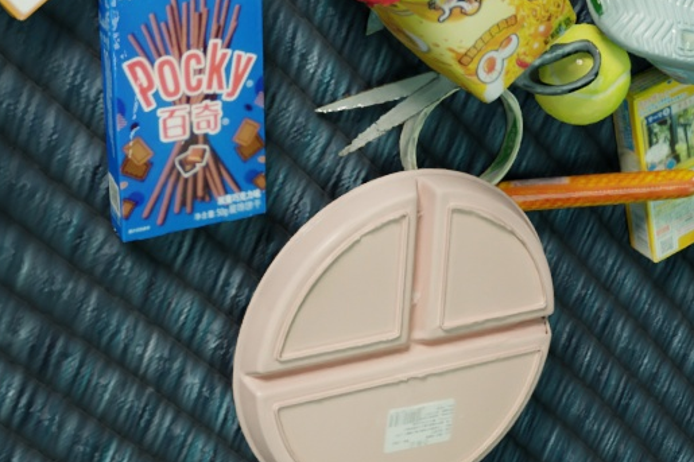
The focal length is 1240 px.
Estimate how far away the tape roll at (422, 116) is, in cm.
79.8
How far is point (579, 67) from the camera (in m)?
0.765
